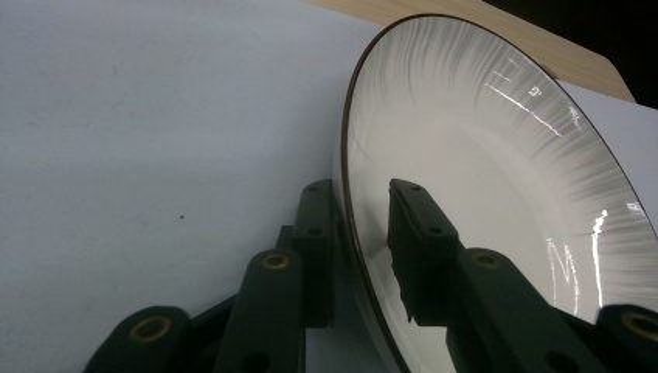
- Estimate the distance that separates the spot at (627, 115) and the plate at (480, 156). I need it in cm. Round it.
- About 29 centimetres, straight-line.
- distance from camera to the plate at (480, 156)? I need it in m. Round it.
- Maybe 0.16 metres.
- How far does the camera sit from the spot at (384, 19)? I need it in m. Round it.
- 0.22 metres from the camera.
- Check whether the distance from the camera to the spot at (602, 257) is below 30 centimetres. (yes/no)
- Yes
